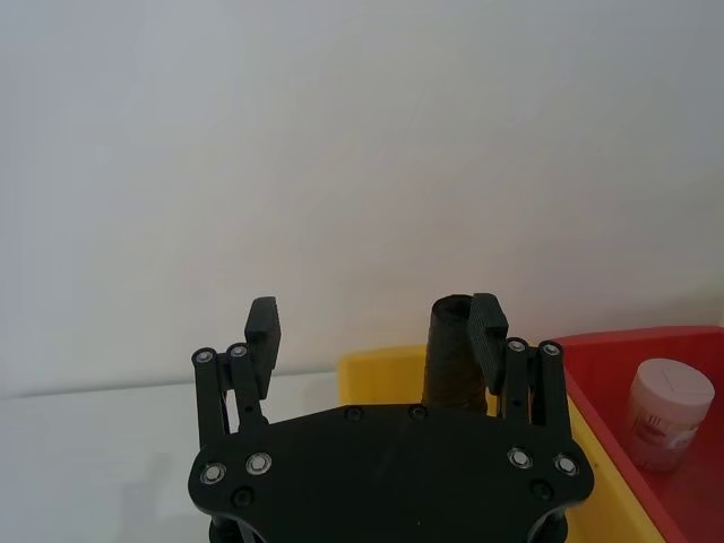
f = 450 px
The roll at (451,351) from the surface at (139,352), distance, in centimeters? Just the number. 32.7
Find the depth of the roll at (451,351). Measure in centimeters. Just the number. 28.4
How much distance separates the camera from the surface at (490,265), in centimeters? Just the number. 42.7
